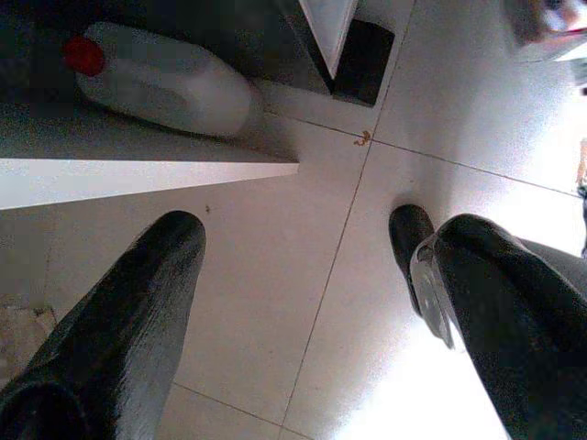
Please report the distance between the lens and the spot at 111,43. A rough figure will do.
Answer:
The spot at 111,43 sits about 44 cm away.
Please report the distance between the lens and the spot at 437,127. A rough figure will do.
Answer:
The spot at 437,127 sits about 61 cm away.
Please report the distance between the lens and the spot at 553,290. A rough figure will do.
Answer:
The spot at 553,290 sits about 7 cm away.
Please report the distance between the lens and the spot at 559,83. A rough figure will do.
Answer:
The spot at 559,83 sits about 57 cm away.
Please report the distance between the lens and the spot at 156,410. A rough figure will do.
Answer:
The spot at 156,410 sits about 7 cm away.
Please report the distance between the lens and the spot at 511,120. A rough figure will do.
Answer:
The spot at 511,120 sits about 59 cm away.
